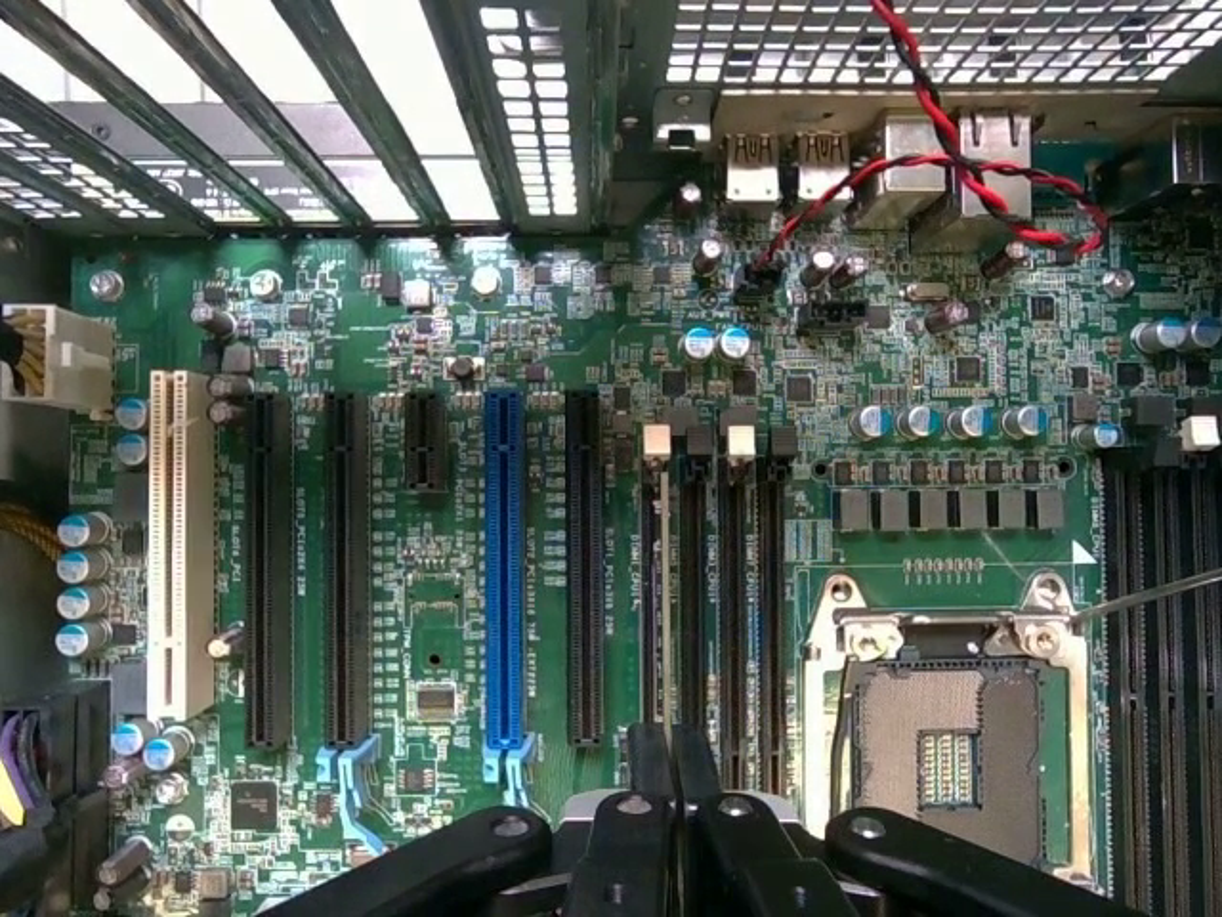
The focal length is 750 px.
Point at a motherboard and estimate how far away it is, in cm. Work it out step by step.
Position in the image: (464, 507)
Endpoints: (67, 575), (1103, 543)
Size in pixels = sqrt((1103 - 67)^2 + (575 - 543)^2) = 1036 px
Actual size: about 26.9 cm
Distance = focal length * actual size / size in pixels = 750 * 26.9 / 1036 = 19.5 cm
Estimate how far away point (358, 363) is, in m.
0.198
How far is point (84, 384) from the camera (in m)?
0.184
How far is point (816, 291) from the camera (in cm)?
19.9
